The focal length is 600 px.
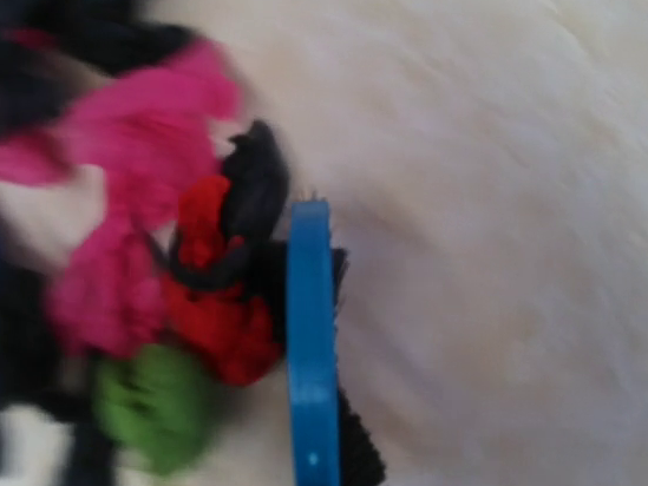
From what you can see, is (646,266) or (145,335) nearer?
(145,335)

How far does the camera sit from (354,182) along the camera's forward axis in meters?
0.203

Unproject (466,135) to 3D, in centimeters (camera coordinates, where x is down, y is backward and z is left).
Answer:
(-4.0, -22.0, -5.3)

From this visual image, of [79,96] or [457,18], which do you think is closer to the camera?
[79,96]

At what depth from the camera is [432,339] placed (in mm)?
205

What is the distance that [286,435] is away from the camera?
18.4cm

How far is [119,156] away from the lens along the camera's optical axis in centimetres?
16.8

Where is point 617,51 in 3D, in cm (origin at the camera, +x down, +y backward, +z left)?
(-8.8, -25.5, -13.6)

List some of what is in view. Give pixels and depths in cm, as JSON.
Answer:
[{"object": "paper scraps", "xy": [156, 299], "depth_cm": 16.9}, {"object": "blue brush", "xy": [312, 394], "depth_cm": 10.3}]

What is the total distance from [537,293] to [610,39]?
0.418 feet

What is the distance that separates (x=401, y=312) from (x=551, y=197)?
81 mm

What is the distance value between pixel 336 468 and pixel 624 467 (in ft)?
0.592

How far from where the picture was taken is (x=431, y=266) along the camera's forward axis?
0.208 metres

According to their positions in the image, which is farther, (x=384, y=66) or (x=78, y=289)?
(x=384, y=66)

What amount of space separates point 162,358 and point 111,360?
15mm

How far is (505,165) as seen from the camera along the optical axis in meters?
0.224

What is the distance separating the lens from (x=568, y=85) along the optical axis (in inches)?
9.49

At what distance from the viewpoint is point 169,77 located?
0.564 feet
